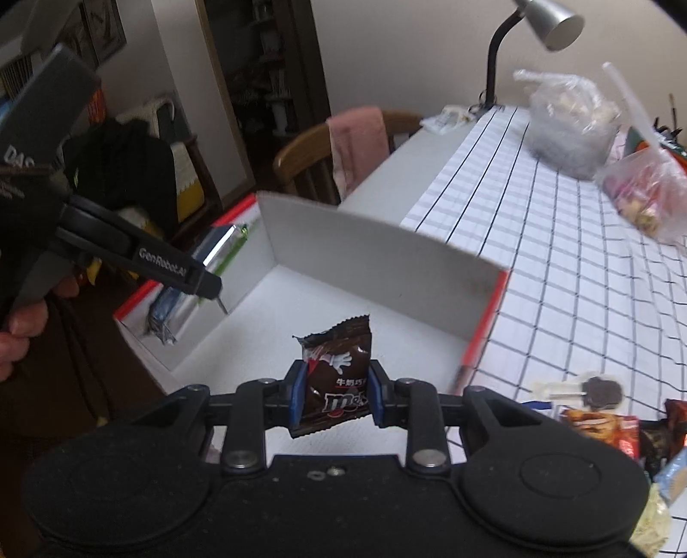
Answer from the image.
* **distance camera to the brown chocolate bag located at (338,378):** 5.1 in
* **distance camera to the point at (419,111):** 37.0 in
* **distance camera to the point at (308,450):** 10.0 in
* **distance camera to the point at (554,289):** 12.8 in
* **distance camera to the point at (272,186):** 84.2 in
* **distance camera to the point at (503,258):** 14.6 in
